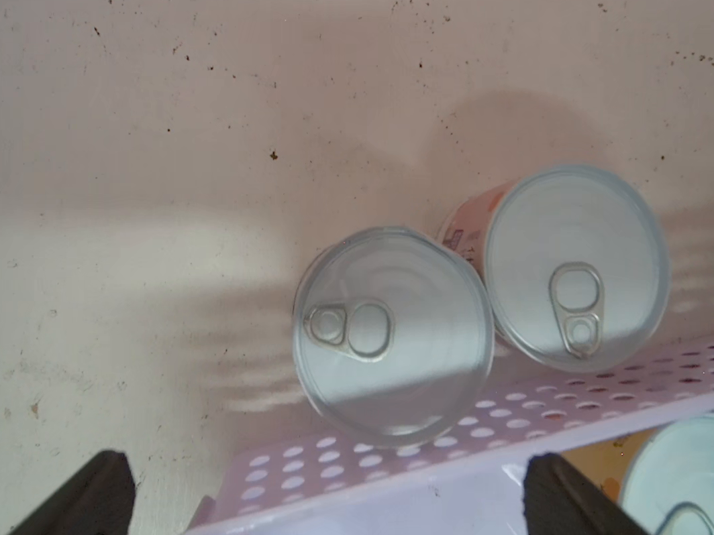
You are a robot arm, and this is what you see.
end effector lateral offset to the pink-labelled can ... right 3.5 in
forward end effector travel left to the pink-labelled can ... 3.6 in
